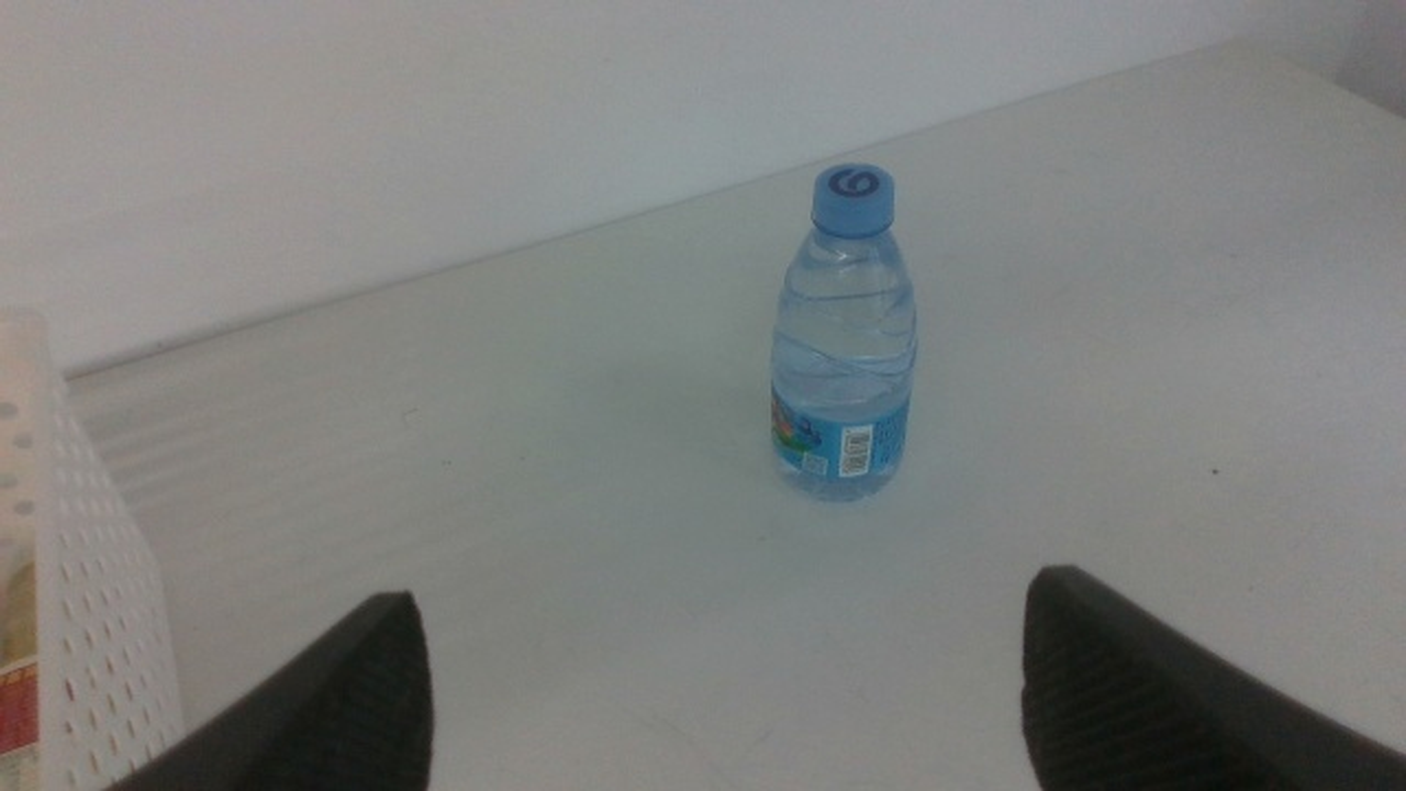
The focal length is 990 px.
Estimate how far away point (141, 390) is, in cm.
58.1
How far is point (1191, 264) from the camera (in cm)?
61.0
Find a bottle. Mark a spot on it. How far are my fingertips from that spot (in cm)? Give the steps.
Where the fingertips would meet: at (736, 654), depth ≈ 11.9 cm
Bottle: at (846, 317), depth ≈ 39.4 cm
Ahead = object depth − fingertip depth = 39.4 − 11.9 = 27.5 cm
Right of the fingertips ≈ 5.3 cm
Down from the fingertips ≈ -6.2 cm
Straight-line distance = √(ahead² + right² + down²) = √(27.5² + 5.3² + (-6.2)²) = 28.7 cm
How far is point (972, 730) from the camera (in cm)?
39.4
